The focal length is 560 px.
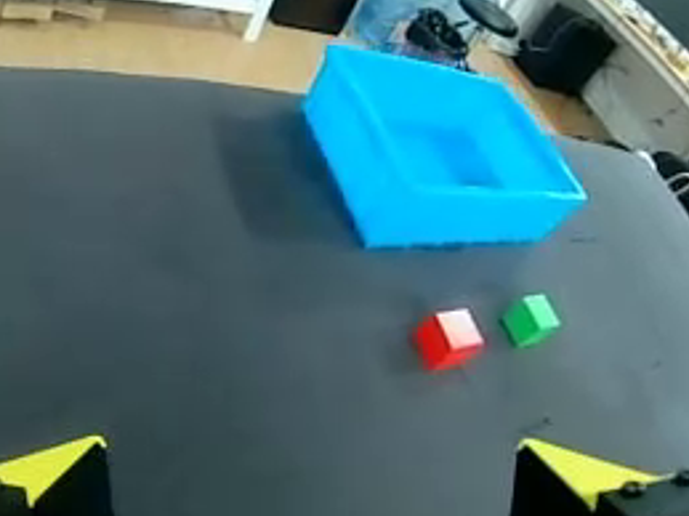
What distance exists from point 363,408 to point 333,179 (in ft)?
0.648

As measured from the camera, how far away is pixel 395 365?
360 millimetres

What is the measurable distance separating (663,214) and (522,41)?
2472 millimetres

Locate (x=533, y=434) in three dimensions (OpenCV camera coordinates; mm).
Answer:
(139, 129, 379)

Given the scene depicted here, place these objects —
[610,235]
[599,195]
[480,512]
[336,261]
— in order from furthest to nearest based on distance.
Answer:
[599,195] > [610,235] > [336,261] > [480,512]

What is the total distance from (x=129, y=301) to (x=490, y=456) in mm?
250

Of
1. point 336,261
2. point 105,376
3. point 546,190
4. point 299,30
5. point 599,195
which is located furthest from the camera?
point 299,30

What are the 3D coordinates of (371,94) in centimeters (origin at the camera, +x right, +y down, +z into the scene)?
(2.5, -15.0, 49.9)

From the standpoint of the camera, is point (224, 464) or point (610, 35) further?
point (610, 35)

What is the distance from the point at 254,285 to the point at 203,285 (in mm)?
34

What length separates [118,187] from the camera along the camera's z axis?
0.342m

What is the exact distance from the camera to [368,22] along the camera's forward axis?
2.278 meters

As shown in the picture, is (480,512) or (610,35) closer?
(480,512)

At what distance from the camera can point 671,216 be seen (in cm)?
79.5

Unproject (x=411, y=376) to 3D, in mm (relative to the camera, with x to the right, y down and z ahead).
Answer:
(44, 78, 361)

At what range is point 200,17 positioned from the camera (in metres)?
1.883

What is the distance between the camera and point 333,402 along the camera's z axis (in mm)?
321

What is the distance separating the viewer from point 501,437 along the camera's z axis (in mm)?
364

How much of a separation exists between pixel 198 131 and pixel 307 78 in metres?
1.607

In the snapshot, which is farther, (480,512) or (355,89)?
(355,89)

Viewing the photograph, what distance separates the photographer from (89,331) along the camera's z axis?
0.273 meters

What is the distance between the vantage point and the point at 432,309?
1.343ft

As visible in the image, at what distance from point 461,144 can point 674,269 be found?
14.58 inches
